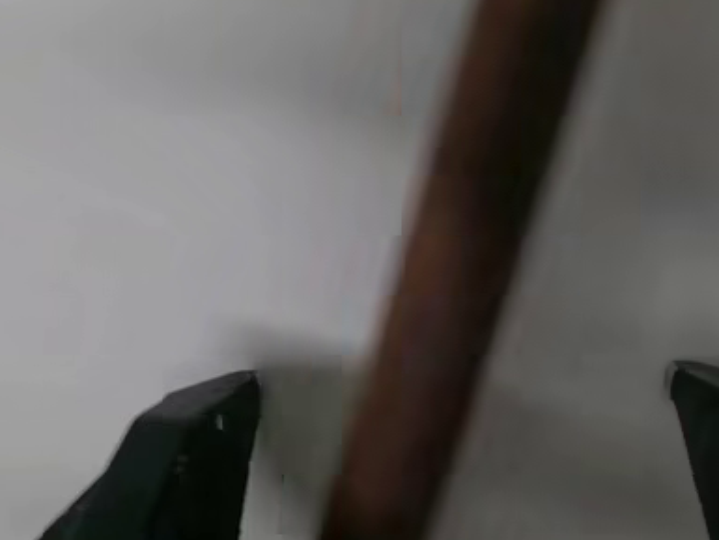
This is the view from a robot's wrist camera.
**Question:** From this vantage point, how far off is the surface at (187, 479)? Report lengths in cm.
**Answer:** Somewhere near 7.2 cm.

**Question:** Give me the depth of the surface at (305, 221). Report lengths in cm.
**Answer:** Looks like 10.2 cm.

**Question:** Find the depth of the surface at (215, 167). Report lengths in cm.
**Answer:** 10.3 cm or so.

